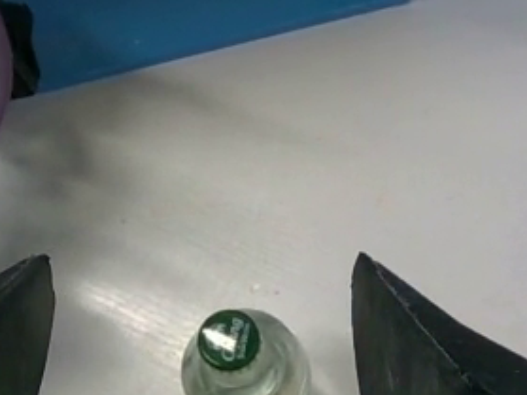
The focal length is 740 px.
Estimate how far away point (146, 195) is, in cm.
54.6
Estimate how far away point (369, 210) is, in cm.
51.6
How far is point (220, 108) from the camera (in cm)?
57.2
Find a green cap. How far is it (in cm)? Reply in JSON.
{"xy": [229, 339], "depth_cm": 31.6}
